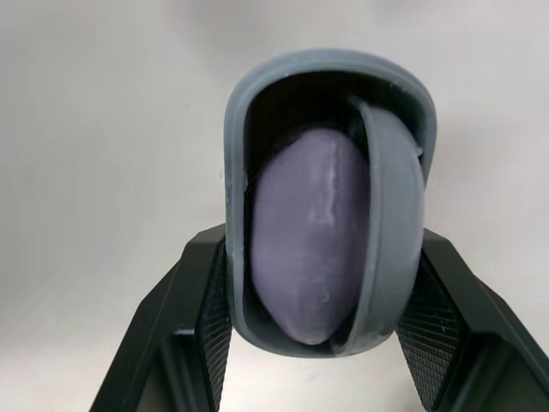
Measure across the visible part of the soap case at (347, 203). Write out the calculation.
Actual span ≈ 3.7 cm
Edge pixels: (226, 203), (423, 203)
Span in the image = 423 - 226 = 197 px
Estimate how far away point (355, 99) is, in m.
0.061
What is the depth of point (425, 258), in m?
0.067
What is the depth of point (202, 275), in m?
0.064
